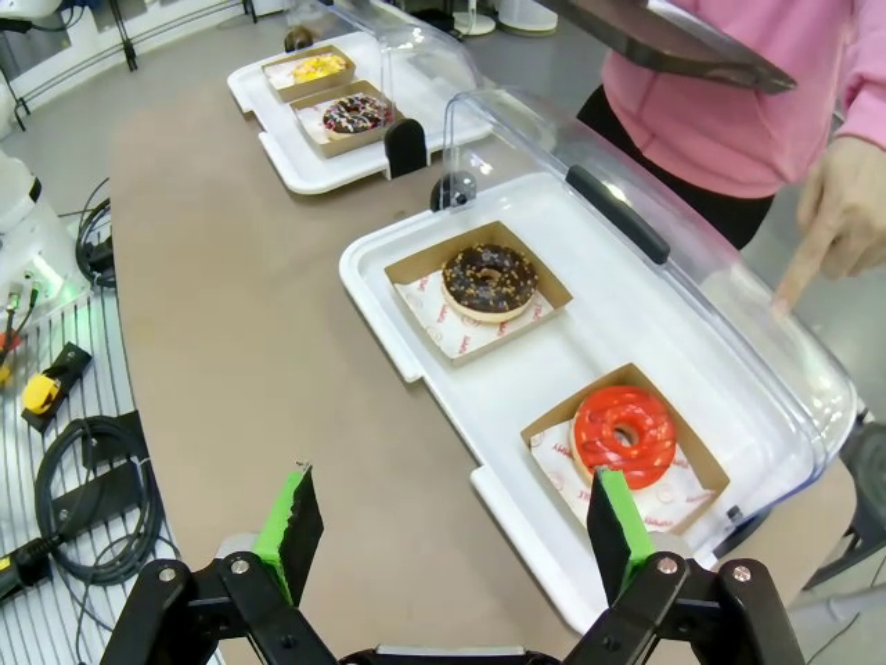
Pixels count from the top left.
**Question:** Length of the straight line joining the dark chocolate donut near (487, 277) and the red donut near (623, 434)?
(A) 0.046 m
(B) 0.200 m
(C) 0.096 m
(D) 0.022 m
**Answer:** (B)

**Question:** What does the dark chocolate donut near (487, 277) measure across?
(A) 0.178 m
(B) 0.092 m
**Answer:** (B)

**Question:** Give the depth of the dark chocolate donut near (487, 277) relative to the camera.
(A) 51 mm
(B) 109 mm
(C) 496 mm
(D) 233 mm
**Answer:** (C)

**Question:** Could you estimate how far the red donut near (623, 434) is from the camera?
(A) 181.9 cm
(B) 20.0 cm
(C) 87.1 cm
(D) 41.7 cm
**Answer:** (D)

